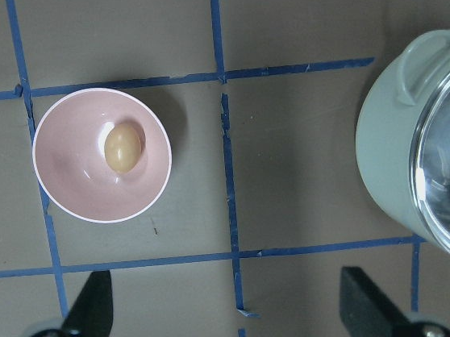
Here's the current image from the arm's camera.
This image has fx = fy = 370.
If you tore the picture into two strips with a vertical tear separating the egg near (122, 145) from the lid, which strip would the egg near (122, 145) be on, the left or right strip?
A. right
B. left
B. left
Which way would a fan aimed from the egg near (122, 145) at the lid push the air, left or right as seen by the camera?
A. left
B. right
B. right
